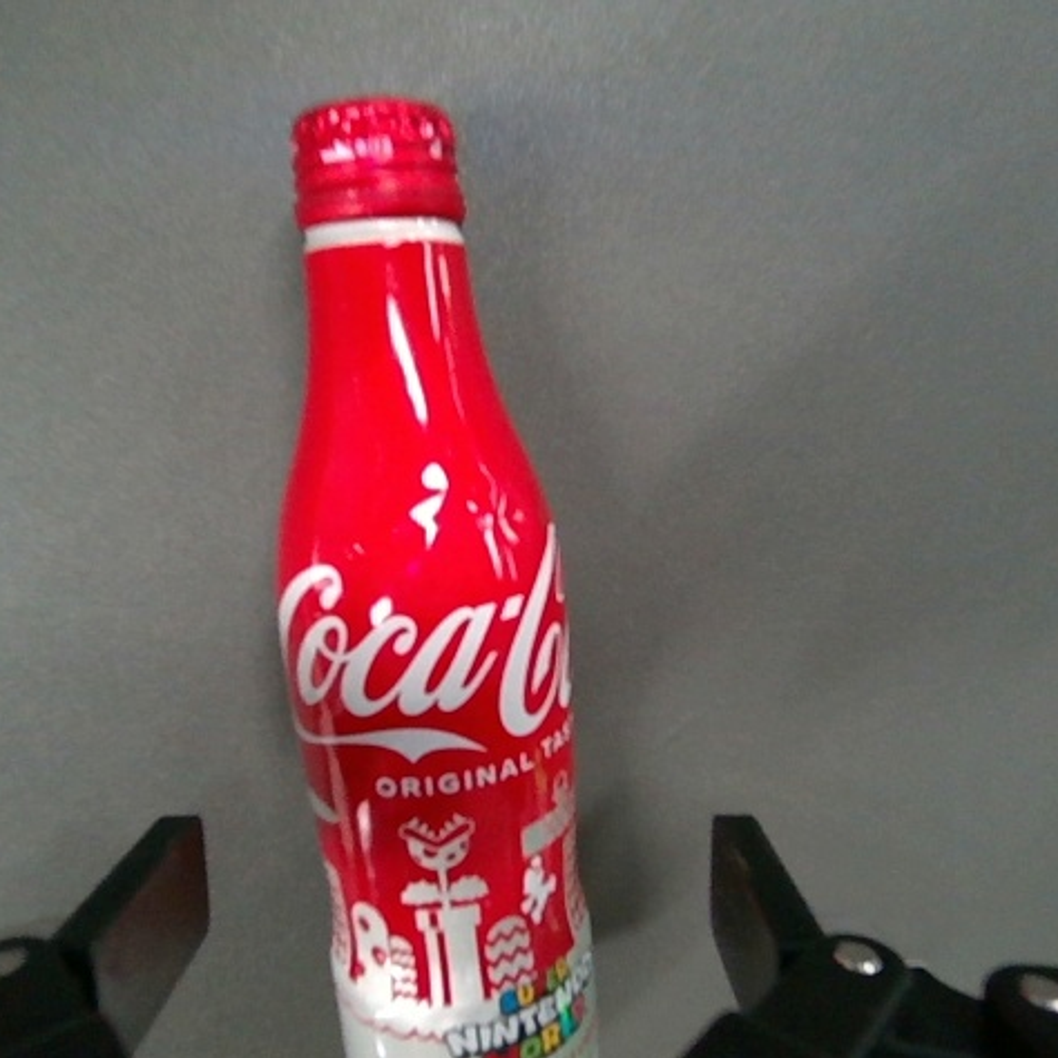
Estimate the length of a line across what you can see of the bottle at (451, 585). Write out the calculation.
Physical span ≈ 4.6 cm
Endpoints: (278, 598), (561, 578)
Span in the image = √((561 − 278)² + (598 − 578)²) = 284 px
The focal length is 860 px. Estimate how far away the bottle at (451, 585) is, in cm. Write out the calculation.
Depth = focal length × physical span / span in the image = 860 × 4.6 / 284 = 13.9 cm
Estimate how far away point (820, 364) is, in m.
0.187
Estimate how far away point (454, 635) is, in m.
0.130
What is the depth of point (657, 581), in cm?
19.0
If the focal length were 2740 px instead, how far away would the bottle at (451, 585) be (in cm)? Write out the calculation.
Depth = focal length × physical span / span in the image = 2740 × 4.6 / 284 = 44.4 cm
